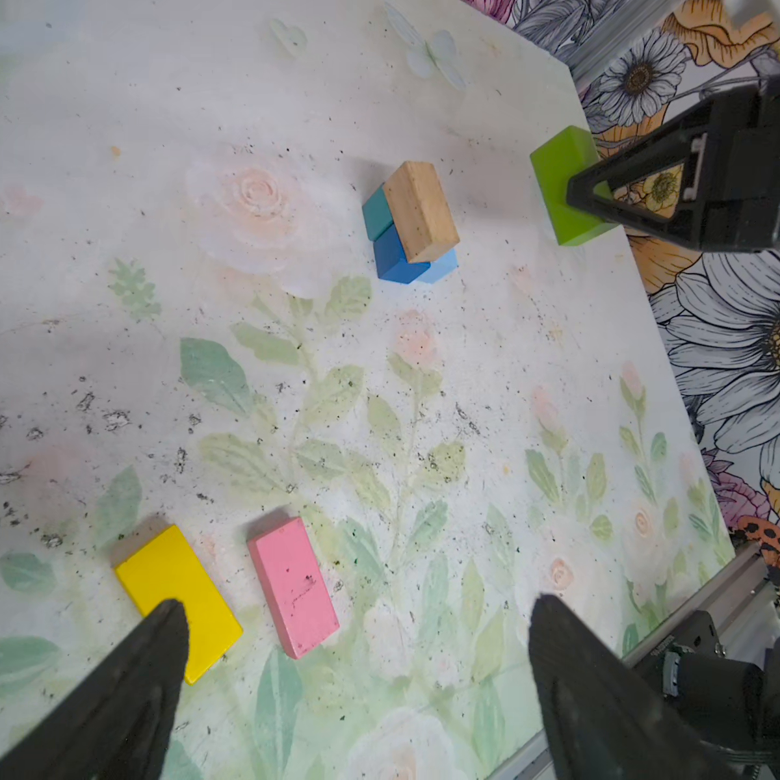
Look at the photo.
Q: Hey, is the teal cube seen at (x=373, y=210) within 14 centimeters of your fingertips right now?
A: no
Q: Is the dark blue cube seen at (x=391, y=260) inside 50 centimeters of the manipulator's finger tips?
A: yes
